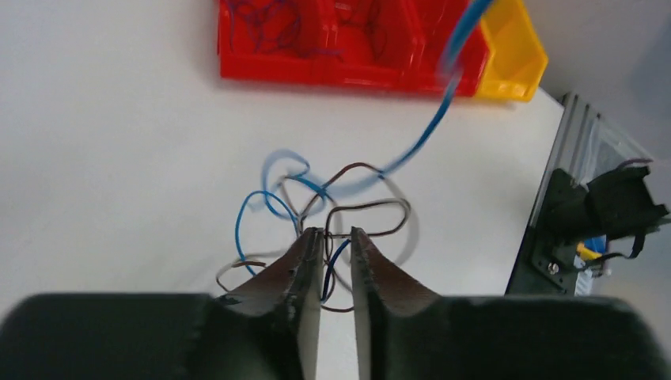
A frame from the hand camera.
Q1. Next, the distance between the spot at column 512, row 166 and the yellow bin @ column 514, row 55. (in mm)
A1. 196 millimeters

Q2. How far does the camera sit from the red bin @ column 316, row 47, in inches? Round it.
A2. 16 inches

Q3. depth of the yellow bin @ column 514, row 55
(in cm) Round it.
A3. 57 centimeters

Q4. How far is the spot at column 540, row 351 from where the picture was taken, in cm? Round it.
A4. 3 centimeters

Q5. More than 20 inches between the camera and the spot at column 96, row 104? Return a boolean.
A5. false

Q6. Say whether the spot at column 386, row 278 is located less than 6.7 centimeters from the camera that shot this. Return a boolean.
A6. false

